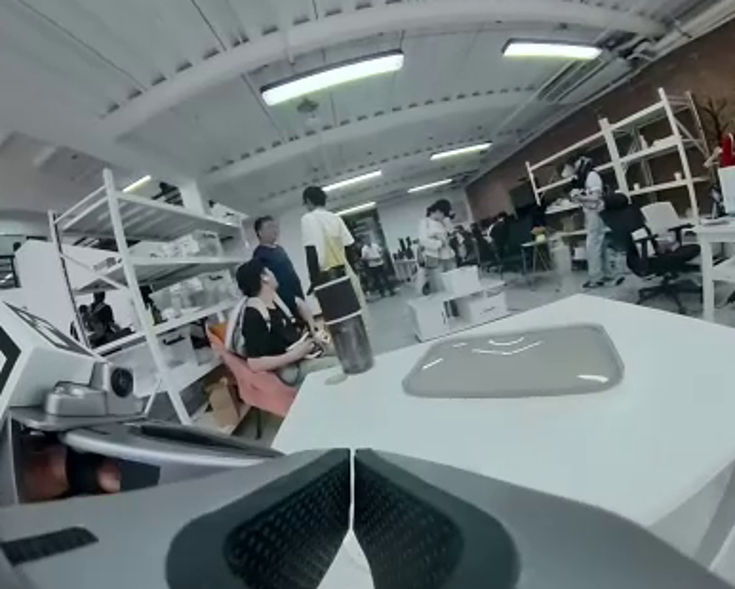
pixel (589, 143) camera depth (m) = 3.31
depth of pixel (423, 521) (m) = 0.07
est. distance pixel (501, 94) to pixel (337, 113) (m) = 2.50
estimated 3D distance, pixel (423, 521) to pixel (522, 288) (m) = 4.48
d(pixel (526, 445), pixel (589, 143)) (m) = 4.86
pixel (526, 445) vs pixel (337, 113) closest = pixel (526, 445)
